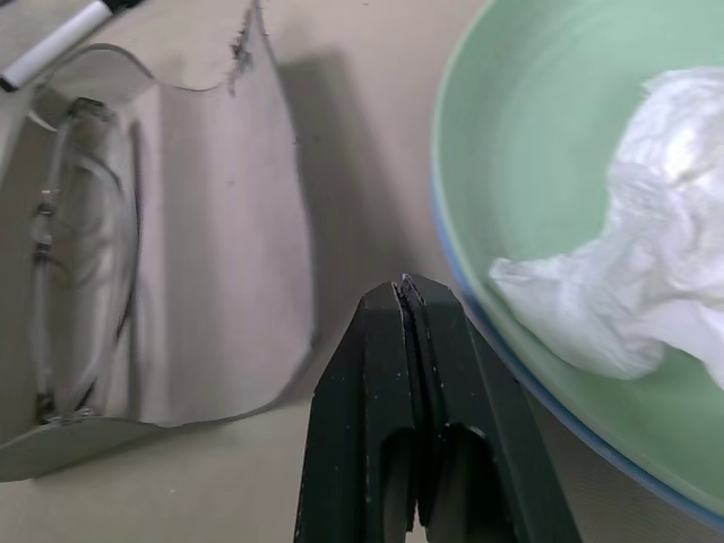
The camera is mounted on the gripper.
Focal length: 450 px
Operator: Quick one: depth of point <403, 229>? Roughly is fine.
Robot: 6 in
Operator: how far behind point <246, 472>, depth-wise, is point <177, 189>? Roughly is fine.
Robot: 2 in
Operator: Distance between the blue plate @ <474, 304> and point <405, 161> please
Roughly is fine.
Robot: 3 in
